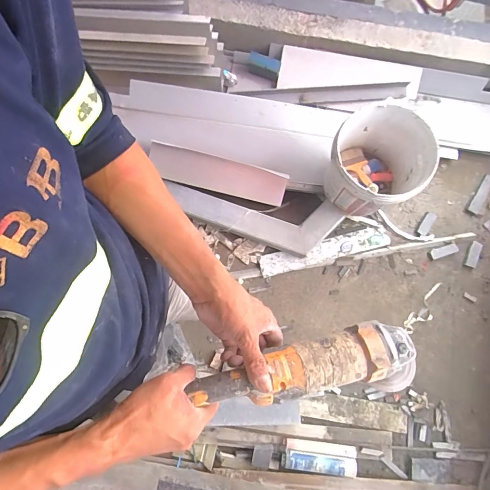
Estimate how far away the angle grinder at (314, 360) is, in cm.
44.8
